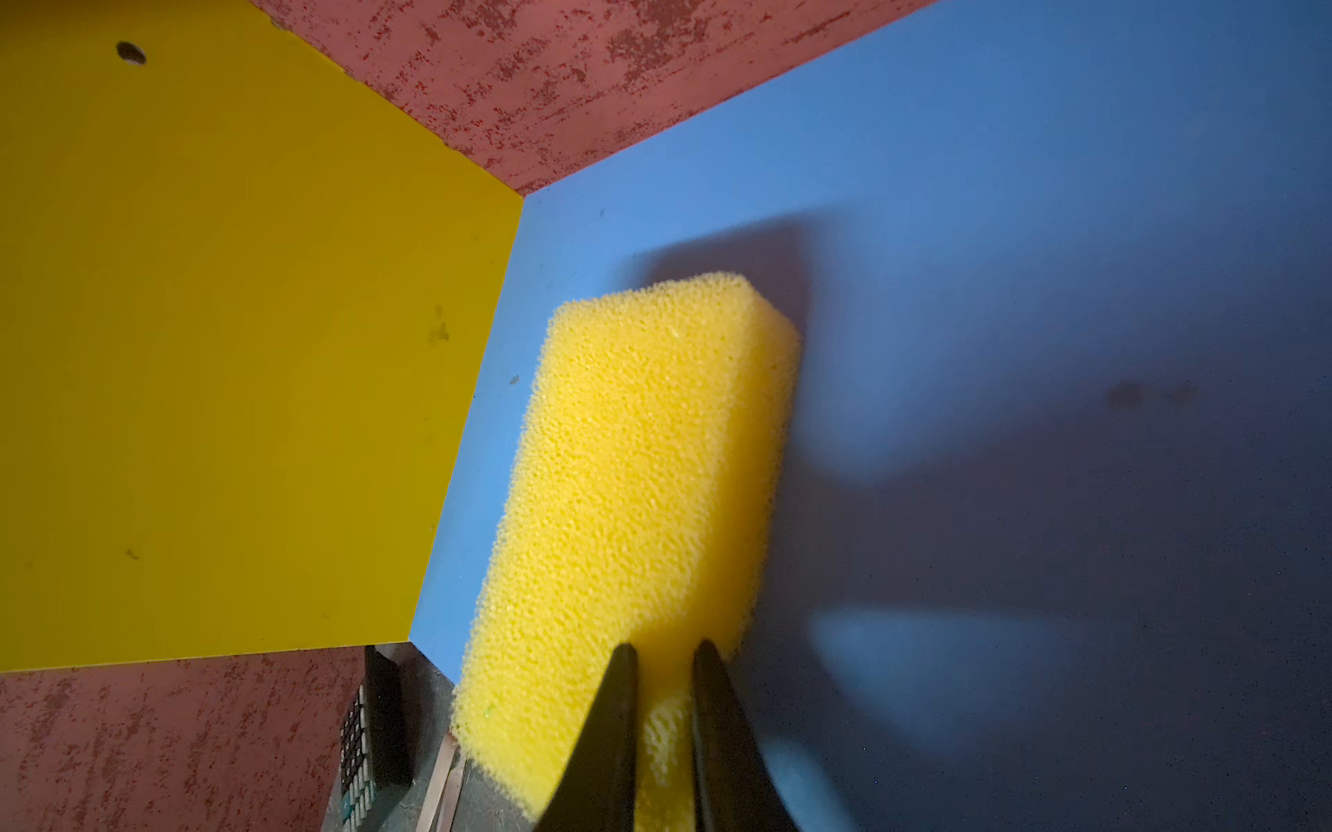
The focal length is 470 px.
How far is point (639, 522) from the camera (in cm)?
9.6
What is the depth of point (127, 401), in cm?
14.0
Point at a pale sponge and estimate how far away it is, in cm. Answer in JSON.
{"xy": [631, 544], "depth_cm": 9.6}
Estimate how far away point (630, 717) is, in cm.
7.4
